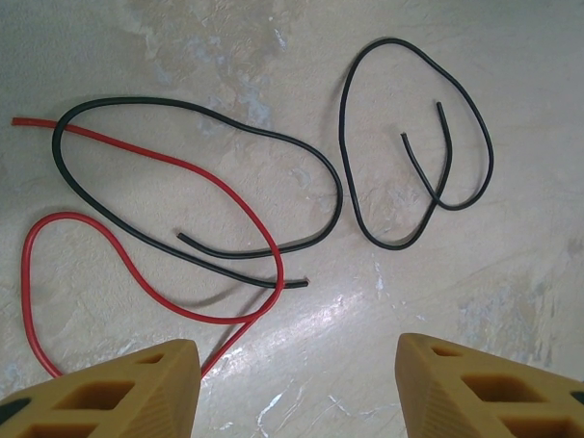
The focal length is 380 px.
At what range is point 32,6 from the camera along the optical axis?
0.162 m

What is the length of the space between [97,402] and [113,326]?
120mm

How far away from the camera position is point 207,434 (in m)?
0.202

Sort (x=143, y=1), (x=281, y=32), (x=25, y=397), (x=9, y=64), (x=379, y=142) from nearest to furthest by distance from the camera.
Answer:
1. (x=25, y=397)
2. (x=9, y=64)
3. (x=143, y=1)
4. (x=281, y=32)
5. (x=379, y=142)

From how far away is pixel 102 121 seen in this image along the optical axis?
0.175 m

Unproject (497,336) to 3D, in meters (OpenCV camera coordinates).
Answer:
(0.161, 0.092, 0.293)

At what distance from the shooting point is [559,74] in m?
0.311

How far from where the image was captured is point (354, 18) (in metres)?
0.228

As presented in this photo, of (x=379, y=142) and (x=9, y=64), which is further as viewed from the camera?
(x=379, y=142)

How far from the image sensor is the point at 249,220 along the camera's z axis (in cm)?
20.6

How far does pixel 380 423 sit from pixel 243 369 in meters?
0.108

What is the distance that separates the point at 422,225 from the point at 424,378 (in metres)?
0.192

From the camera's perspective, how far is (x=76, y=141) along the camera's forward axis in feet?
0.561

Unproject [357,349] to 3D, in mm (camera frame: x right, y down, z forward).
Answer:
(41, 83, 239)

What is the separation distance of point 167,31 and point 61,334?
15.4 centimetres

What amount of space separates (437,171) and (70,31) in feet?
0.747

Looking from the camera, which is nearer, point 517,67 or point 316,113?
point 316,113

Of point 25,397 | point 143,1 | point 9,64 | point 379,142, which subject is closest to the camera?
point 25,397

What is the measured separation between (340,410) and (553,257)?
22.7 centimetres

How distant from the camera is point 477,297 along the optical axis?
0.925 ft

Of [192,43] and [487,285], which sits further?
[487,285]

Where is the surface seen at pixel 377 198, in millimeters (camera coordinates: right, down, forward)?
(55, -13, 241)

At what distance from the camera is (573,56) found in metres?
0.318
